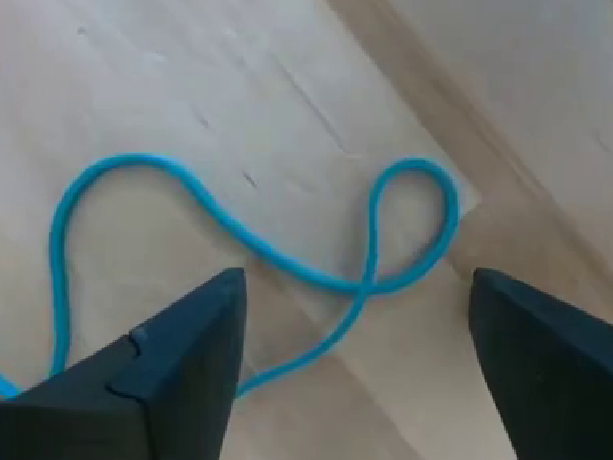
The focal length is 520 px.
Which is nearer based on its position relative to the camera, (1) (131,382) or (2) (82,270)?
(1) (131,382)

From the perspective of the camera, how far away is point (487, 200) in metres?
0.105

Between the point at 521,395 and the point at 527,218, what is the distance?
3.6 centimetres

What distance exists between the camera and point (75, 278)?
116 mm

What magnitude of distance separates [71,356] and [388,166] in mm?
82

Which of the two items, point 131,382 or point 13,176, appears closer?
point 131,382

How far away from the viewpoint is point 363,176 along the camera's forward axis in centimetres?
10.7

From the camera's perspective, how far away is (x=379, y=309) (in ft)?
0.361

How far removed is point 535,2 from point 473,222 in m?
0.045

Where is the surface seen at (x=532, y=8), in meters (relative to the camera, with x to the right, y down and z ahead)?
(0.045, -0.044, 0.100)

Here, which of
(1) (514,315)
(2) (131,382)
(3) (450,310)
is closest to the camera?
(2) (131,382)

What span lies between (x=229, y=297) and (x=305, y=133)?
38mm

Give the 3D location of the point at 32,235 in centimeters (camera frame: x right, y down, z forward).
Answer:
(-6.0, 0.1, 11.6)

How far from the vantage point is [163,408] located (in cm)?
6.3

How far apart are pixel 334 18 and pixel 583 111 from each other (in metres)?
0.053

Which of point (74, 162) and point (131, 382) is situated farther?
point (74, 162)

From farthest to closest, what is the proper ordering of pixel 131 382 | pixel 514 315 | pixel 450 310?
pixel 450 310, pixel 514 315, pixel 131 382

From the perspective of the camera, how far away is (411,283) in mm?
109

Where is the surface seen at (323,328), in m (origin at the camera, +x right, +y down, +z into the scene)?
(0.004, 0.021, 0.112)

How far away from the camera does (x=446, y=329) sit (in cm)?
10.9

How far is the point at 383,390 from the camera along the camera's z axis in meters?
0.112

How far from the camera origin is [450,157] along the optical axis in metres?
0.105

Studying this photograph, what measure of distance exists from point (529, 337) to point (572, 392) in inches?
0.47
